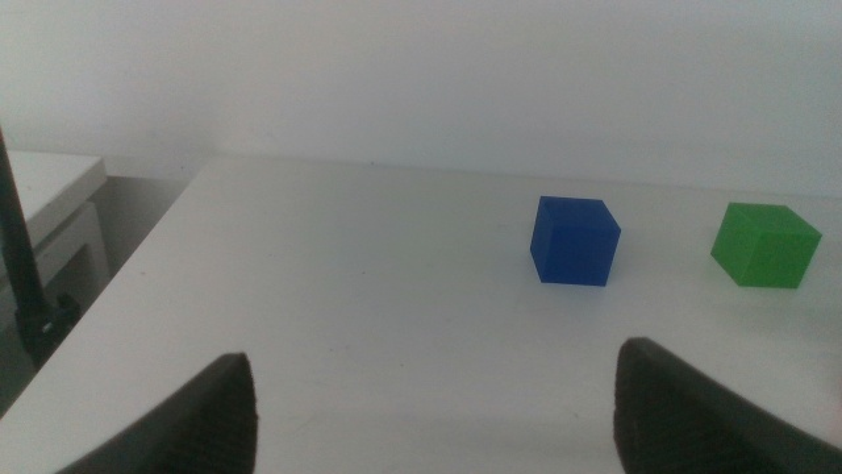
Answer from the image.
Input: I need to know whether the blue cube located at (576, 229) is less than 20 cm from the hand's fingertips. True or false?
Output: False
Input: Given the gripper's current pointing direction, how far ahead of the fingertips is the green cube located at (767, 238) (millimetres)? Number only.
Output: 318
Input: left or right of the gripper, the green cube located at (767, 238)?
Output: right
